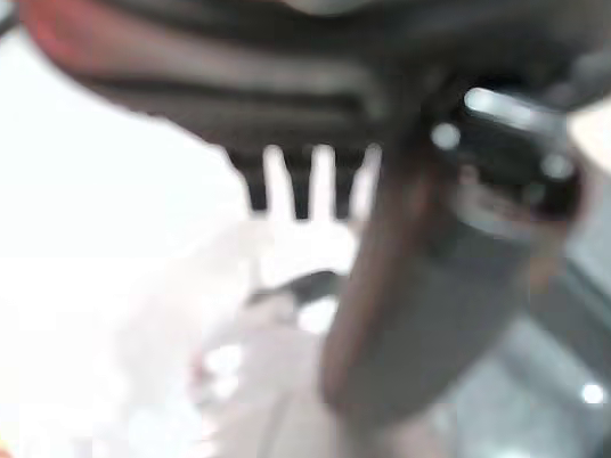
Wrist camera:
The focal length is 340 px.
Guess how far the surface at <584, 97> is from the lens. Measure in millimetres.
That's 49 millimetres.
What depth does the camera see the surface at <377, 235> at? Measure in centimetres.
Approximately 6.3 centimetres.
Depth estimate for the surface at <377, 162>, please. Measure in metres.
The depth is 0.069 metres.
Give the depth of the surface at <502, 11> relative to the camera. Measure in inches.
Estimated at 1.6 inches.
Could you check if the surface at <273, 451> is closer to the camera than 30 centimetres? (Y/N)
Y
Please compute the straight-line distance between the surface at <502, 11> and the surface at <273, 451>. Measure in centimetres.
My estimate is 13.4 centimetres.
